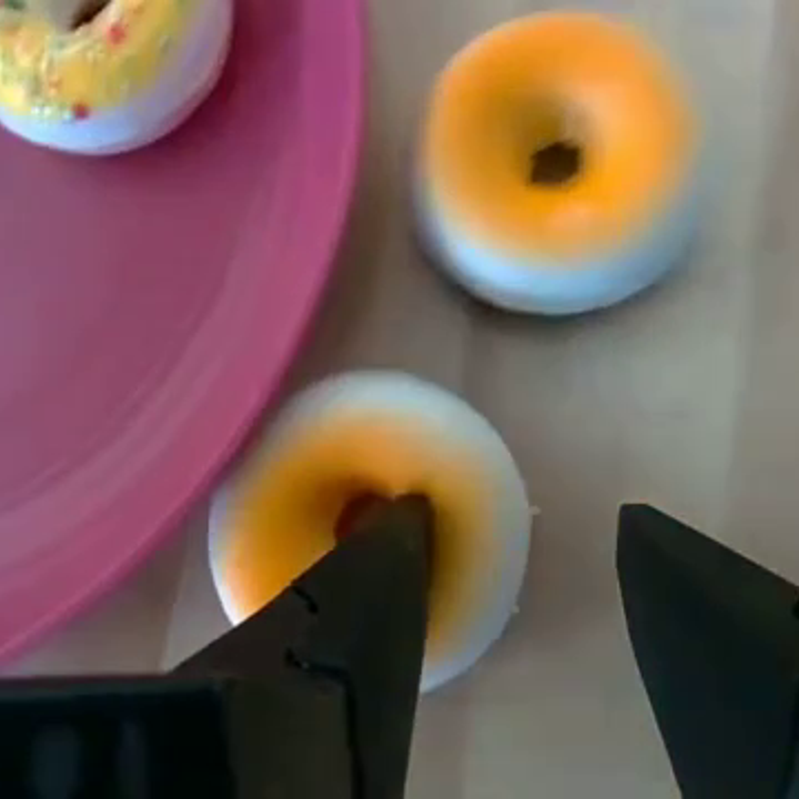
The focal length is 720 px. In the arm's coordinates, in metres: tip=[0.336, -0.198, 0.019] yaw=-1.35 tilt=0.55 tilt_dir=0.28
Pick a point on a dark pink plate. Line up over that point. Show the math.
Dark pink plate: pixel (12, 422)
Going straight down, the gripper lands at: (521, 536)
Error right in the picture ≈ -0.104 m
Error up in the picture ≈ 0.024 m
Picture right, in the arm's axes = (cos(yaw), sin(yaw)) = (cos(-1.35), sin(-1.35)) = (0.219, -0.976)
Picture up, in the arm's axes = (-sin(yaw), cos(yaw)) = (0.976, 0.219)
Move = error right * picture right + error up * picture up = -0.104 * (0.219, -0.976) + 0.024 * (0.976, 0.219) = (0.001, 0.107) m
Target = tip + move = (0.336, -0.198) + (0.001, 0.107) = (0.337, -0.091) m
Length of the move = sqrt(0.001^2 + 0.107^2) = 0.107 m
Already lined up (within 0.02 m)? 0.107 >= 0.02, so no
